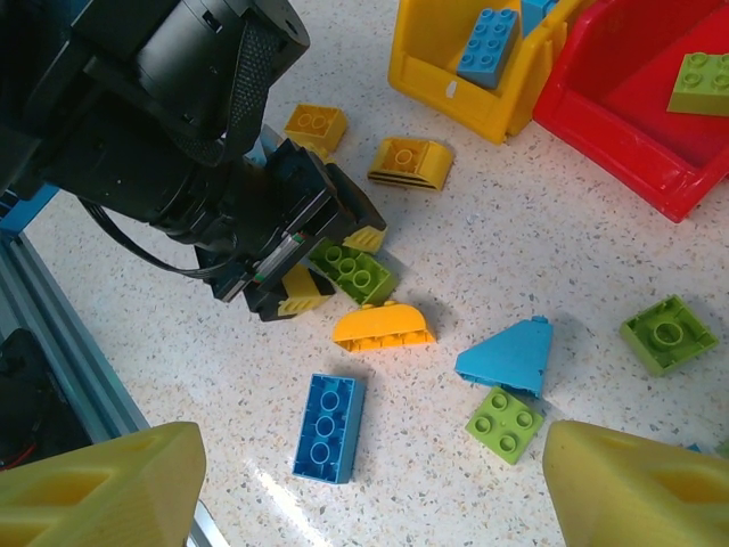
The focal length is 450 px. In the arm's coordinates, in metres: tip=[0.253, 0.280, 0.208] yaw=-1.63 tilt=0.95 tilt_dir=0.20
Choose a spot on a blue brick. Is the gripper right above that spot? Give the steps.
Blue brick: pixel (328, 427)
Spot straight below the gripper: (486, 474)
Error right in the image ≈ -0.095 m
Error up in the image ≈ 0.029 m
Image right, in the arm's axes = (cos(yaw), sin(yaw)) = (cos(-1.63), sin(-1.63)) = (-0.059, -0.998)
Image up, in the arm's axes = (-sin(yaw), cos(yaw)) = (0.998, -0.059)
Move = error right × image right + error up × image up = -0.095 × (-0.059, -0.998) + 0.029 × (0.998, -0.059) = (0.035, 0.093) m
Target = tip + move = (0.253, 0.280) + (0.035, 0.093) = (0.288, 0.373) m
Length of the move = √(0.035² + 0.093²) = 0.099 m
Lined up (within 0.02 m)? 0.099 ≥ 0.02, so no
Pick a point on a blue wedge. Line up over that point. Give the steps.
Blue wedge: pixel (509, 356)
Spot straight below the gripper: (486, 474)
Error right in the image ≈ 0.024 m
Error up in the image ≈ 0.059 m
Image right, in the arm's axes = (cos(yaw), sin(yaw)) = (cos(-1.63), sin(-1.63)) = (-0.059, -0.998)
Image up, in the arm's axes = (-sin(yaw), cos(yaw)) = (0.998, -0.059)
Move = error right × image right + error up × image up = 0.024 × (-0.059, -0.998) + 0.059 × (0.998, -0.059) = (0.057, -0.027) m
Target = tip + move = (0.253, 0.280) + (0.057, -0.027) = (0.310, 0.253) m
Length of the move = √(0.057² + (-0.027)²) = 0.063 m
Already lined up (within 0.02 m)? 0.063 ≥ 0.02, so no
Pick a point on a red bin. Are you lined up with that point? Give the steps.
Red bin: pixel (616, 144)
Spot straight below the gripper: (486, 474)
Error right in the image ≈ 0.105 m
Error up in the image ≈ 0.180 m
Image right, in the arm's axes = (cos(yaw), sin(yaw)) = (cos(-1.63), sin(-1.63)) = (-0.059, -0.998)
Image up, in the arm's axes = (-sin(yaw), cos(yaw)) = (0.998, -0.059)
Move = error right × image right + error up × image up = 0.105 × (-0.059, -0.998) + 0.180 × (0.998, -0.059) = (0.173, -0.115) m
Target = tip + move = (0.253, 0.280) + (0.173, -0.115) = (0.426, 0.165) m
Length of the move = √(0.173² + (-0.115)²) = 0.208 m
Lined up (within 0.02 m)? 0.208 ≥ 0.02, so no
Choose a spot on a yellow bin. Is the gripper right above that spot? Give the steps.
Yellow bin: pixel (449, 83)
Spot straight below the gripper: (486, 474)
Error right in the image ≈ 0.011 m, ignoring height (the point only appears left of the landing spot because of the viewpoint)
Error up in the image ≈ 0.262 m
Image right, in the arm's axes = (cos(yaw), sin(yaw)) = (cos(-1.63), sin(-1.63)) = (-0.059, -0.998)
Image up, in the arm's axes = (-sin(yaw), cos(yaw)) = (0.998, -0.059)
Move = error right × image right + error up × image up = 0.011 × (-0.059, -0.998) + 0.262 × (0.998, -0.059) = (0.261, -0.026) m
Target = tip + move = (0.253, 0.280) + (0.261, -0.026) = (0.514, 0.254) m
Length of the move = √(0.261² + (-0.026)²) = 0.262 m
Lined up (within 0.02 m)? 0.262 ≥ 0.02, so no
